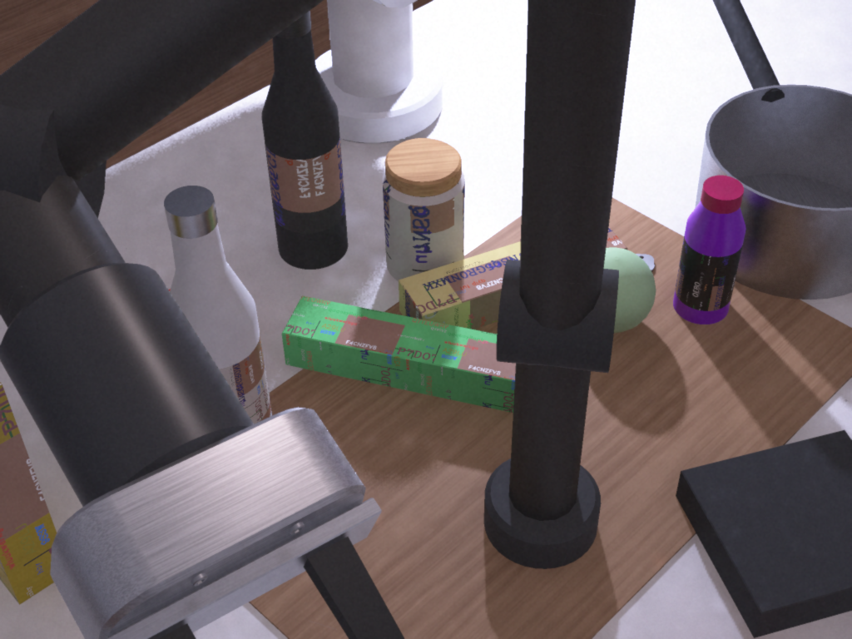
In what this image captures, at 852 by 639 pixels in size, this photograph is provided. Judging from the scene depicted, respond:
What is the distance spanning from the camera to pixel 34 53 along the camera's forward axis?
0.434 m

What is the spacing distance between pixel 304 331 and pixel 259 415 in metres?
0.105

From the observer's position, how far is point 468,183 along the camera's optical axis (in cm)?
113.6

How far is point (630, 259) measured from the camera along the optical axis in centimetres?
95.8

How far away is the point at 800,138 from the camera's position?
1.102 m

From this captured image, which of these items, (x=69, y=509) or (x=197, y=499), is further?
(x=69, y=509)

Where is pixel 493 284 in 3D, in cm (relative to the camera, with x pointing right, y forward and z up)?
(5.3, 98.3, 2.7)

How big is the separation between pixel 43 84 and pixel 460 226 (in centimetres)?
59.6

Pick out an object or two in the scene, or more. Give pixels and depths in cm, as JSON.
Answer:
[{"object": "bottle", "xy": [304, 155], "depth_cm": 97.2}, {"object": "jar", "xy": [423, 206], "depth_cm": 96.4}]

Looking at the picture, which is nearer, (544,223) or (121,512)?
(121,512)

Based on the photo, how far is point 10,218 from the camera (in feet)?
1.376

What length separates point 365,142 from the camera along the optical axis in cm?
117.6

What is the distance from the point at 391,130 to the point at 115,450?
2.684 feet

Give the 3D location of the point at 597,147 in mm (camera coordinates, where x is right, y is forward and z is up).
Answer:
(79, 574, 79)

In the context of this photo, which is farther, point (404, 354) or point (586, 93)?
point (404, 354)

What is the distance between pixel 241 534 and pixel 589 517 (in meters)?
0.483

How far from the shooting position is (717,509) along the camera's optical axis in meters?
0.831

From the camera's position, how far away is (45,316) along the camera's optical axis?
0.399 m
